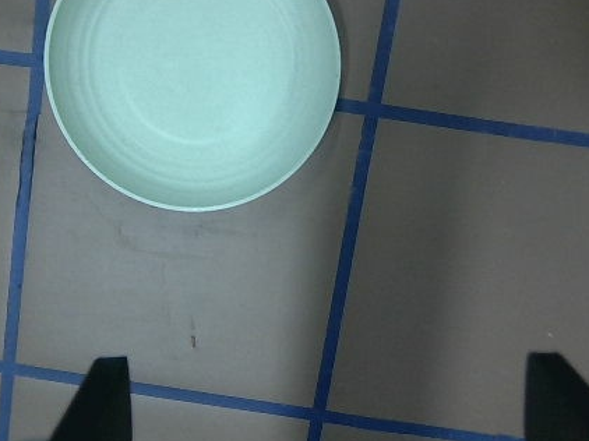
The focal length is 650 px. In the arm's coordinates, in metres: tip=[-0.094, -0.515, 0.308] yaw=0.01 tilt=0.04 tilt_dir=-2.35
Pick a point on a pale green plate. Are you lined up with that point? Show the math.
Pale green plate: at (193, 52)
Where the gripper would land: (304, 165)
Error right in the image ~ -0.078 m
Error up in the image ~ 0.078 m
Image right, in the arm's axes = (cos(yaw), sin(yaw)) = (cos(0.01), sin(0.01)) = (1.000, 0.010)
Image up, in the arm's axes = (-sin(yaw), cos(yaw)) = (-0.010, 1.000)
Move = error right * image right + error up * image up = -0.078 * (1.000, 0.010) + 0.078 * (-0.010, 1.000) = (-0.079, 0.077) m
Target = tip + move = (-0.094, -0.515) + (-0.079, 0.077) = (-0.173, -0.438) m
Length of the move = sqrt((-0.079)**2 + 0.077**2) = 0.110 m
Lined up (within 0.02 m)? 0.110 >= 0.02, so no
